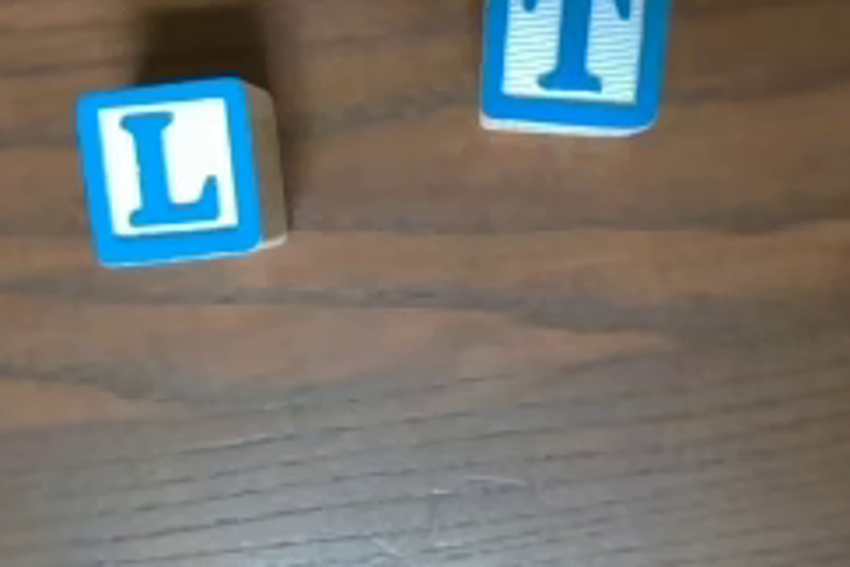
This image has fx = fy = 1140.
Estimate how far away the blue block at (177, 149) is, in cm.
19.9
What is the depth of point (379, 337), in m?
0.233
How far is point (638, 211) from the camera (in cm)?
22.6
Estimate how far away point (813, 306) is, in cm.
22.8
